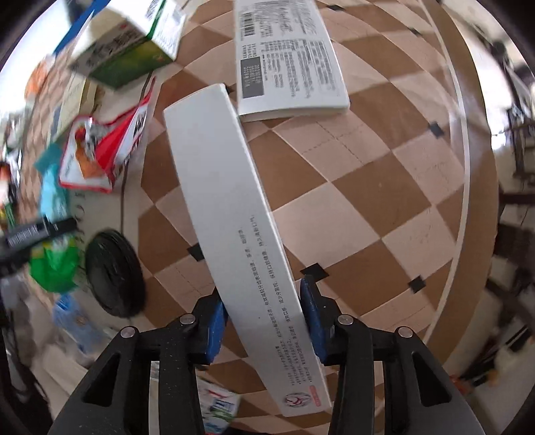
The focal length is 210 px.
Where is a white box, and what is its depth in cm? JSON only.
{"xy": [233, 221], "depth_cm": 8.8}
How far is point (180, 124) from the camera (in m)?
0.08
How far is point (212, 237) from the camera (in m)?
0.09
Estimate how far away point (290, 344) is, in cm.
9.3
